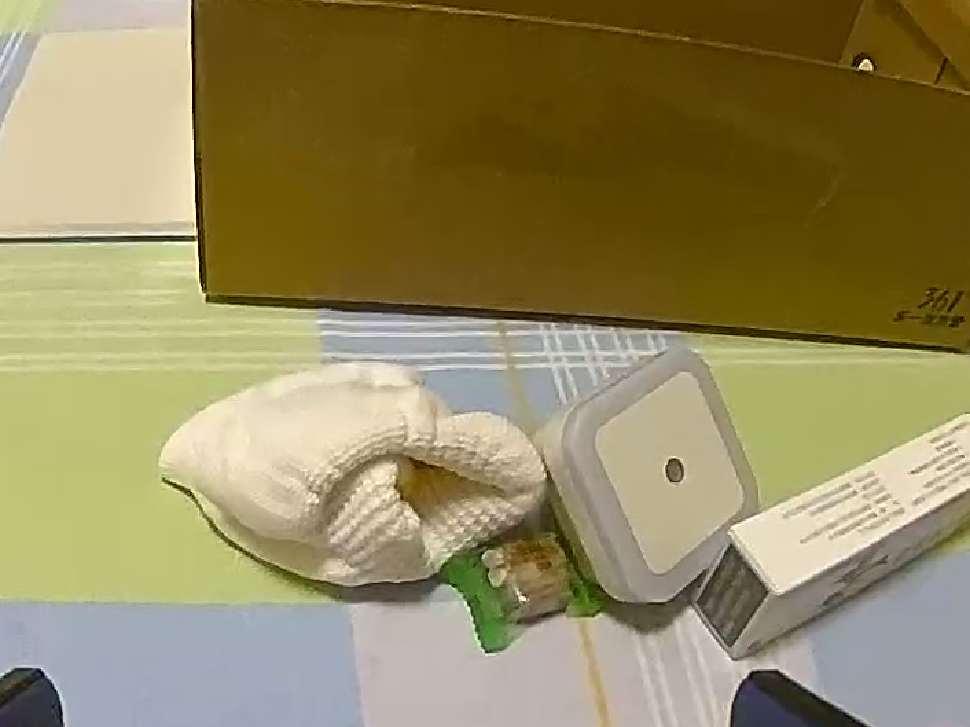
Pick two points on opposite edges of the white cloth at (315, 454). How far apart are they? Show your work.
True size ≈ 9.3 cm
Edge pixels: (214, 403), (485, 541)
Size in the image = √((485 − 214)² + (541 − 403)²) = 304 px
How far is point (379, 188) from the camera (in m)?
0.34
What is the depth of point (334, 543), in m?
0.29
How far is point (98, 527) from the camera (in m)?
0.31
